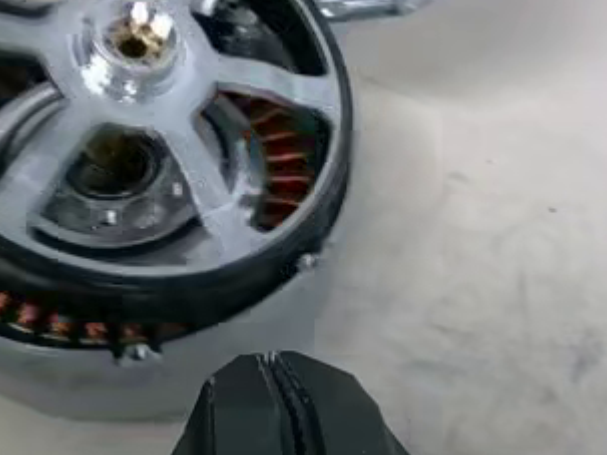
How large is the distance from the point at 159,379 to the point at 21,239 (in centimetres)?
4.0

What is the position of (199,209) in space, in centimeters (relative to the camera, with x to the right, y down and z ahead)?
(-1.7, -0.3, 12.7)

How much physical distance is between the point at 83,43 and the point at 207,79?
2.2 centimetres

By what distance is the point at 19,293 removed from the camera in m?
0.12

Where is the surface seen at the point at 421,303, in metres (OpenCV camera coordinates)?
(0.024, 0.016, 0.166)

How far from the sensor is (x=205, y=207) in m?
0.13

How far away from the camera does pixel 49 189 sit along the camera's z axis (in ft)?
0.40

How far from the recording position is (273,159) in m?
0.14

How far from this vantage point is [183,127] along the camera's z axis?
5.21 inches

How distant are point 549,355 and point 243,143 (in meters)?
0.07

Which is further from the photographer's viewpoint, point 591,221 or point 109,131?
point 591,221

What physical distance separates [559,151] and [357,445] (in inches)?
5.44

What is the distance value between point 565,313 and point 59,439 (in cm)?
10.4

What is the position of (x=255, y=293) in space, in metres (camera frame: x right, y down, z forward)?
(-0.008, 0.011, 0.131)

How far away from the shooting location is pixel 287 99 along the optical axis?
14.2cm

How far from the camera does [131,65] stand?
0.13 metres

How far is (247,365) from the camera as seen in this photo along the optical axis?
0.09 meters

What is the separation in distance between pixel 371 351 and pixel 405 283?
18mm

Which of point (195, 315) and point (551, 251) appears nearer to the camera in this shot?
point (195, 315)

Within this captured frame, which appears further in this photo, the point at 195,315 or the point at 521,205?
the point at 521,205

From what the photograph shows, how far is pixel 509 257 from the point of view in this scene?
17.5cm
